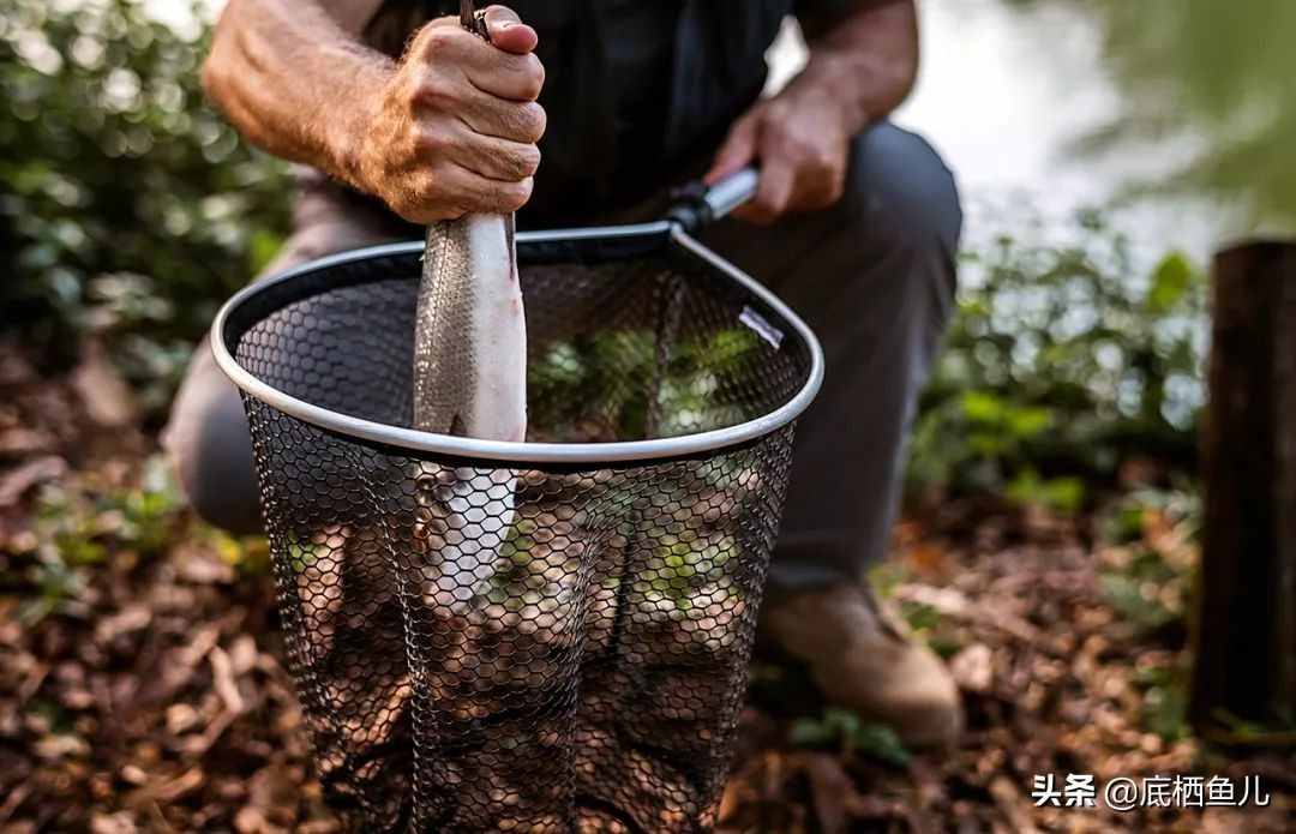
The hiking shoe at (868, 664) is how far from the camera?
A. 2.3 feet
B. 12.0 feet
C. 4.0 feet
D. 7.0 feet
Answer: D
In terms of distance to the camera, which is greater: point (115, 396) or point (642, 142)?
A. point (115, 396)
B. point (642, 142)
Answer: A
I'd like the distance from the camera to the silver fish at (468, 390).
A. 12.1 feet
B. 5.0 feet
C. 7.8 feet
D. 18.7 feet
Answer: B
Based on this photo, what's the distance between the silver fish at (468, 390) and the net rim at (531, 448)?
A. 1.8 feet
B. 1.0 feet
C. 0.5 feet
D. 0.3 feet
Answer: C
